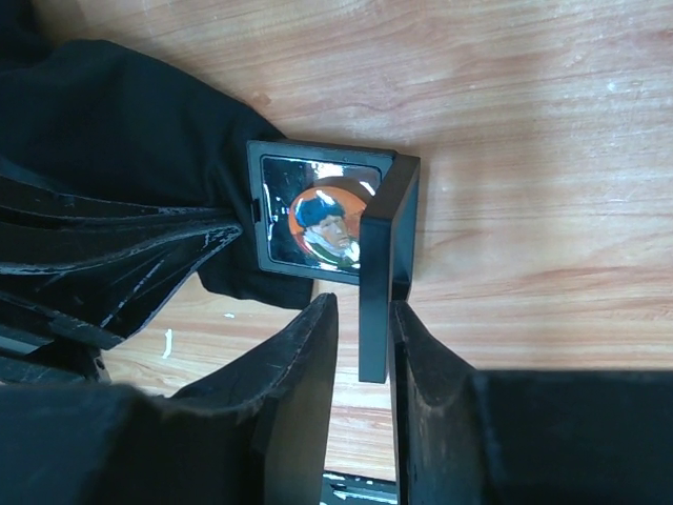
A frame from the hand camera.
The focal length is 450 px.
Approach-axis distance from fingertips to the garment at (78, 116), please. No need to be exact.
Approx. 9 cm.
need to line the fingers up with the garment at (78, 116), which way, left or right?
Left.
